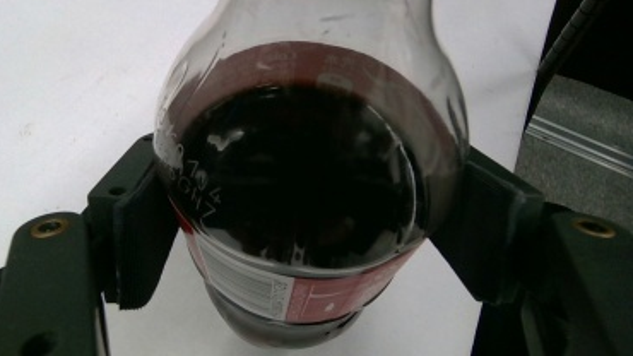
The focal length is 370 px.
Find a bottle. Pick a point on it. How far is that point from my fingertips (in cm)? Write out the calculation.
Where the fingertips would meet: at (303, 157), depth ≈ 11.2 cm
Bottle: at (312, 146), depth ≈ 6.8 cm
Ahead = object depth - fingertip depth = 6.8 - 11.2 = -4.4 cm
Right of the fingertips ≈ -0.2 cm
Down from the fingertips ≈ -0.3 cm
Total distance = √(ahead² + right² + down²) = √((-4.4)² + (-0.2)² + (-0.3)²) = 4.4 cm
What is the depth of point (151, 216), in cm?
8.5
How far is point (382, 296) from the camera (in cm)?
18.5
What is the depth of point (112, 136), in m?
0.236
